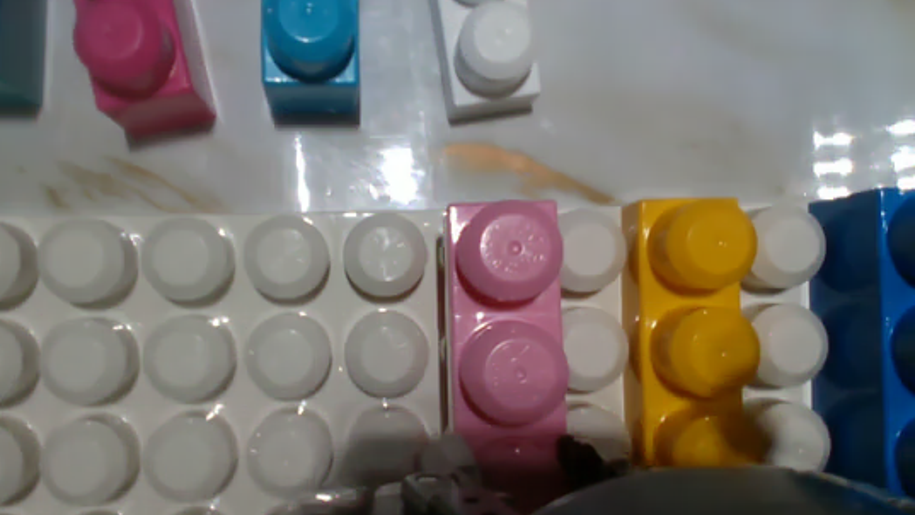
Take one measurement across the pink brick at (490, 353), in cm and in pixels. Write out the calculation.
Physical span ≈ 2.8 cm
Endpoints: (450, 355), (560, 351)
Span in pixels = √((560 − 450)² + (355 − 351)²) = 110 px
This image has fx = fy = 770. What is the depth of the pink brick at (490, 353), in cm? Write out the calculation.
Depth = focal length × physical span ÷ span in pixels = 770 × 2.8 ÷ 110 = 19.6 cm
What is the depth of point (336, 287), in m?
0.258
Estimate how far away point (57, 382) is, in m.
0.239
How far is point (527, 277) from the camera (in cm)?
18.7
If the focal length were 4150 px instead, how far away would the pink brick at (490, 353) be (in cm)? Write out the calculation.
Depth = focal length × physical span ÷ span in pixels = 4150 × 2.8 ÷ 110 = 105.6 cm
